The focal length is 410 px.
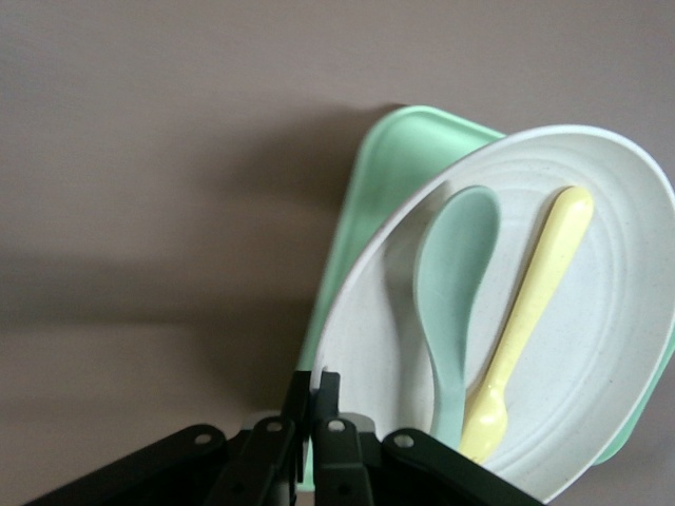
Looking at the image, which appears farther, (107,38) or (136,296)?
(136,296)

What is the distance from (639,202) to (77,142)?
249 mm

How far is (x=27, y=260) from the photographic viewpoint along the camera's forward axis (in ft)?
0.619

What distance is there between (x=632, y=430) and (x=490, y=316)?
270mm

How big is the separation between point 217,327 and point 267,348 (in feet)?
0.109

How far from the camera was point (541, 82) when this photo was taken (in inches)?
10.01

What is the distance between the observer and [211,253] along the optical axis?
217 mm

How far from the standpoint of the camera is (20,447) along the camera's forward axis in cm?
21.5

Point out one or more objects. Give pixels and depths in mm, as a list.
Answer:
- tray (407,158): 234 mm
- plate (611,349): 209 mm
- fork (527,316): 189 mm

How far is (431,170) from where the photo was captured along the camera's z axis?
0.796 ft

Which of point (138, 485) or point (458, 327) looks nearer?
point (138, 485)

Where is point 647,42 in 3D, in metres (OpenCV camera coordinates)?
(0.205, -0.144, 0.272)

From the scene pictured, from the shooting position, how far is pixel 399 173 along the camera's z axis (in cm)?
23.5

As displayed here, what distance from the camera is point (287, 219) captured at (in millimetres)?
226

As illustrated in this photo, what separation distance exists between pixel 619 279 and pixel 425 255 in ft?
0.376

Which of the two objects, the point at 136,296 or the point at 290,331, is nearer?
the point at 136,296

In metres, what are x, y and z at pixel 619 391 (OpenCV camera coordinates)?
(0.145, 0.070, 0.211)

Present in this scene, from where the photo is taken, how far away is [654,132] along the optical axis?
30.0 cm
